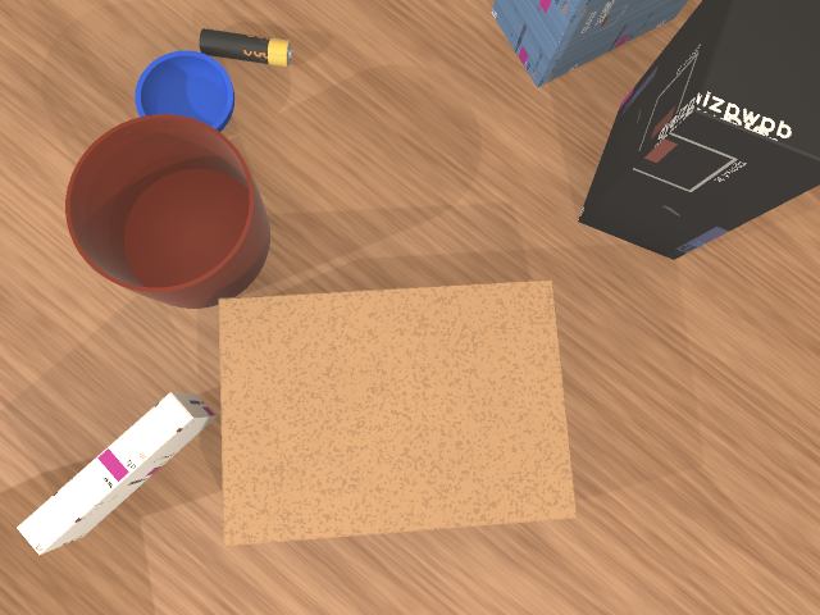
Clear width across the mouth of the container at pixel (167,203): 8.2 cm
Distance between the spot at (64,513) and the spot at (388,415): 15.3 cm
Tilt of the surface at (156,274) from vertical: 90 deg
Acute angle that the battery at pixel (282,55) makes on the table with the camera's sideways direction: 7 deg
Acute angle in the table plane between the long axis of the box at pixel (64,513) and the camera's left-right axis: 43 deg
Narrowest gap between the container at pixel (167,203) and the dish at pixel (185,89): 0.7 cm
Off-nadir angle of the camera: 10 deg
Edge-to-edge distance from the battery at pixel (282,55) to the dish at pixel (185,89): 0.6 cm
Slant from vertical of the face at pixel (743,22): 90 deg
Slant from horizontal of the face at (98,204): 88 deg
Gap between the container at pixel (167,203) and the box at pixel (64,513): 4.5 cm
